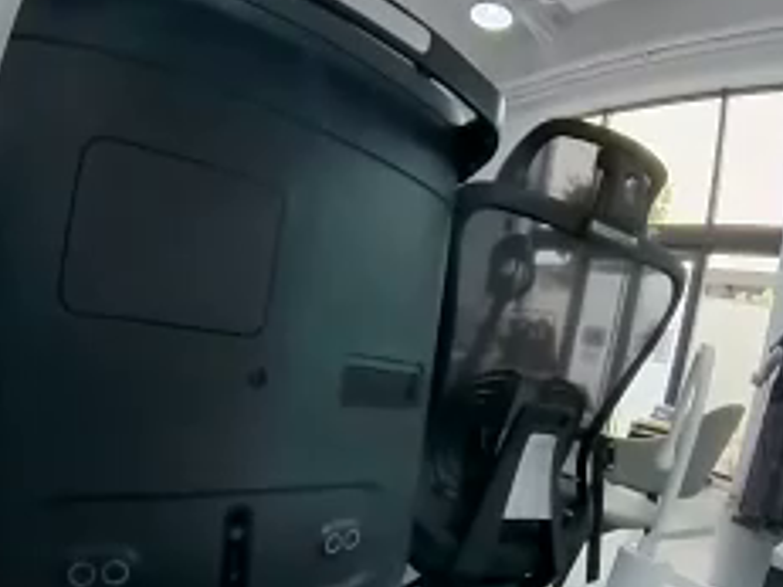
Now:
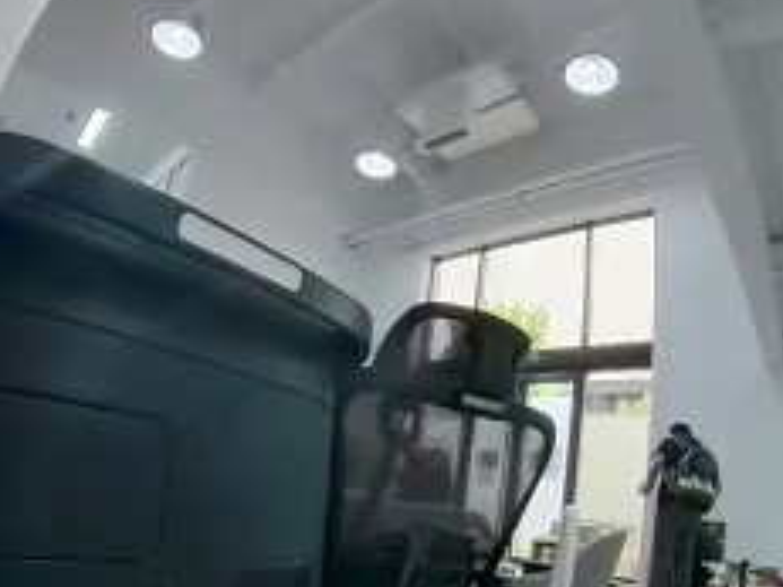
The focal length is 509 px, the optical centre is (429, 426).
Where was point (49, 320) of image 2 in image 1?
[153, 70]
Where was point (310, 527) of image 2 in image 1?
[422, 331]
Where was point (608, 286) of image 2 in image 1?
[739, 164]
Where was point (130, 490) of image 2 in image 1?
[235, 257]
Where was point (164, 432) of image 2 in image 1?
[274, 200]
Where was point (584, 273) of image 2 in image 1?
[715, 146]
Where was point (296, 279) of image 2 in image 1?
[424, 42]
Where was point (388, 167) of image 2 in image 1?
[505, 19]
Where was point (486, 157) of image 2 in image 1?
[614, 11]
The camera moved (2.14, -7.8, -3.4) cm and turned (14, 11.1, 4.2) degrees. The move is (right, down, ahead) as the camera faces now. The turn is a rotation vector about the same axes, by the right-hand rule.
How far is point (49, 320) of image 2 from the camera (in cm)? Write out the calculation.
Match in image 1: (153, 70)
Lens distortion: too large to triangulate
Depth ≈ 32.2 cm
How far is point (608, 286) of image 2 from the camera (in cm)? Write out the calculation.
Match in image 1: (739, 164)
Lens distortion: too large to triangulate
Depth ≈ 511.5 cm
